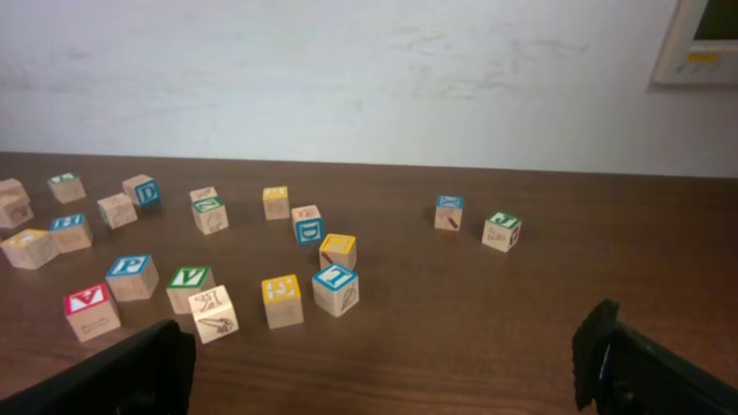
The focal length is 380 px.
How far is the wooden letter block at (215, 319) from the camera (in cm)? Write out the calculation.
Actual span ≈ 3.9 cm
Edge pixels: (206, 292), (221, 335)
Span in the image = √((221 - 206)² + (335 - 292)²) = 46 px
Depth = focal length · actual span / span in the image = 380 · 3.9 / 46 = 32.2 cm
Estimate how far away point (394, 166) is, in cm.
64.1
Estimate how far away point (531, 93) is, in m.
0.566
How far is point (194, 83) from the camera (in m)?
0.613
